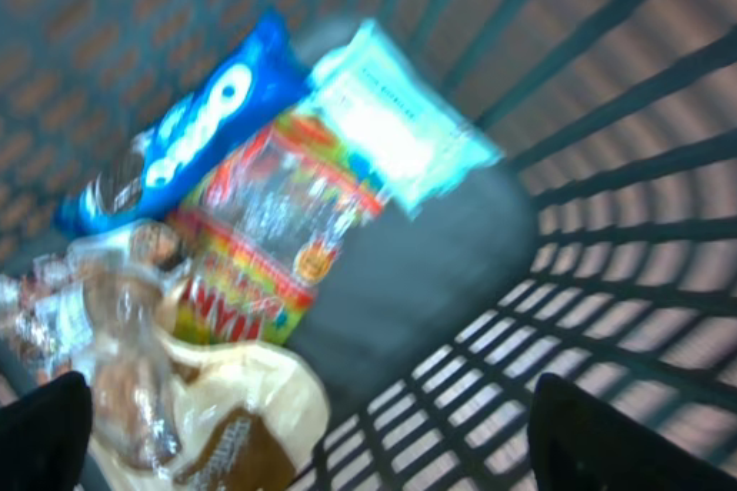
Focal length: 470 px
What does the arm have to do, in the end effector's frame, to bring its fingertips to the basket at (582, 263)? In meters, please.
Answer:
Right: 0.159m, down: 0.058m and forward: 0.159m.
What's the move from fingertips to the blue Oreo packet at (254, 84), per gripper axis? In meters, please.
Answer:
Left: 0.031m, up: 0.029m and forward: 0.233m.
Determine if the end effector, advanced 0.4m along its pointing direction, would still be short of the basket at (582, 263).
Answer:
No.
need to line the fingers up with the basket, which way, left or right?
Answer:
Right.
